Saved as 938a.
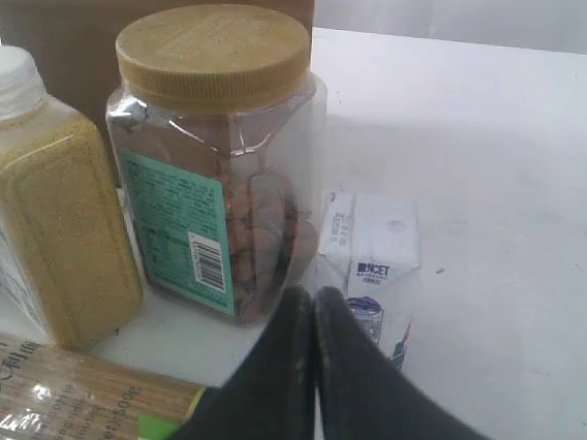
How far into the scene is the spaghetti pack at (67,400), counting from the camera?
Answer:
Around 25.2 centimetres.
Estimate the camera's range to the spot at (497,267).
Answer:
I'd say 35.5 centimetres.
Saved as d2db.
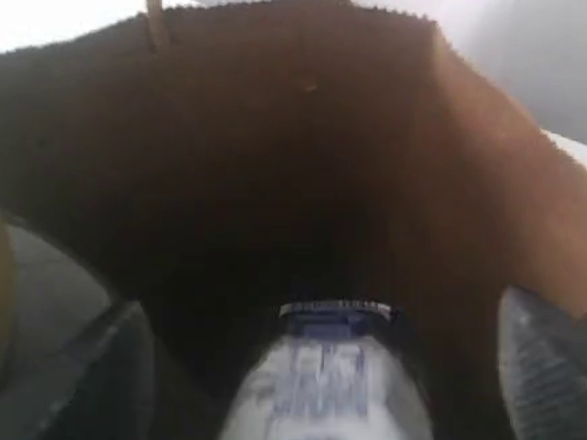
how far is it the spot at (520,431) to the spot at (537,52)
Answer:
I get 46.5 centimetres.
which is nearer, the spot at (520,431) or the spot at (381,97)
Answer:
Going with the spot at (520,431).
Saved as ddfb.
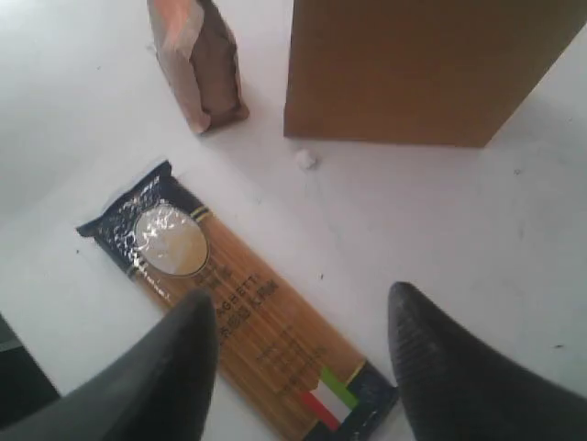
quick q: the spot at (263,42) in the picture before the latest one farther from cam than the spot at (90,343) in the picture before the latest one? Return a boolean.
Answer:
true
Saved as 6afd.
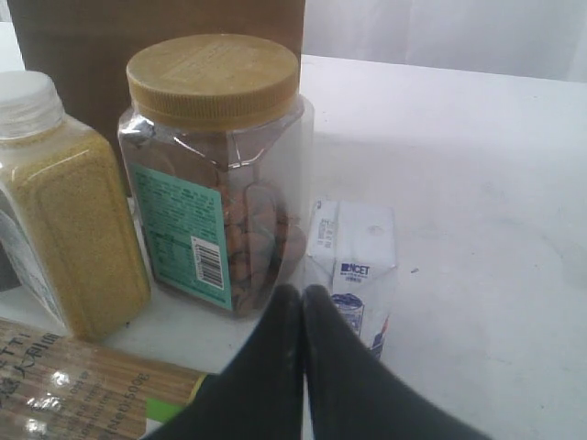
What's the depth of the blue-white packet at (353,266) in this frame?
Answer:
Approximately 22.6 centimetres.
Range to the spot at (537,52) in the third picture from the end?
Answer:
51.7 centimetres or so.
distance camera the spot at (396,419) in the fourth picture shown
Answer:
Somewhere near 6.2 centimetres.
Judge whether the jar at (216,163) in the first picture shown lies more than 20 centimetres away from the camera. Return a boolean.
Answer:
true
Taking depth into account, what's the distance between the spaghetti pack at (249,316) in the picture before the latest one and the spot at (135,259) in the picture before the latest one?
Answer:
Best guess: 10.9 centimetres.
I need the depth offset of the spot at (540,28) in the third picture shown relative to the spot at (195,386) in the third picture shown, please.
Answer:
By about 22.0 centimetres.
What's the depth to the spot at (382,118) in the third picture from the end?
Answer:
It's roughly 19.8 centimetres from the lens.
